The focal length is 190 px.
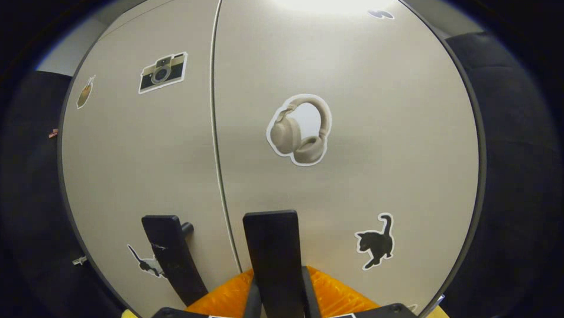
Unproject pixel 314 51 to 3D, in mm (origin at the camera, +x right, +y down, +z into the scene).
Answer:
(25, -96, 125)

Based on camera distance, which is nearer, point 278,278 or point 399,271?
point 278,278

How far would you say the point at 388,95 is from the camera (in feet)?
0.41

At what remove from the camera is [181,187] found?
12.8cm

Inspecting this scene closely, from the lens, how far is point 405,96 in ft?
0.41

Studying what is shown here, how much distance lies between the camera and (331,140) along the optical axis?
0.13 meters

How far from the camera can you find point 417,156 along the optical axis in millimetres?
126

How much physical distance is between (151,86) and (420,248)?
1.000ft

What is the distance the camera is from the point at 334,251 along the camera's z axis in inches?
5.09

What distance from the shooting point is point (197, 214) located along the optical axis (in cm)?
12.9

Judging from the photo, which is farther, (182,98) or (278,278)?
(182,98)

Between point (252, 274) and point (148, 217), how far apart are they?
3.48 inches

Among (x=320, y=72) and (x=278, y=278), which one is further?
(x=320, y=72)

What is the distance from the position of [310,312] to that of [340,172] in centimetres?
10.2

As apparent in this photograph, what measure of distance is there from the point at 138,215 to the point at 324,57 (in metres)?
0.22

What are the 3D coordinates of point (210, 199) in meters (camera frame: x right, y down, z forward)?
(-0.052, 0.033, 0.129)

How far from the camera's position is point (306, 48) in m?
0.12

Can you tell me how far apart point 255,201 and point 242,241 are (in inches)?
1.53

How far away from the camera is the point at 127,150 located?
0.419 ft

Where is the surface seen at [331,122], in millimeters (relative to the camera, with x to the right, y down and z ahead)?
(34, -29, 127)

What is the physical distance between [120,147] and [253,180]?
133 millimetres
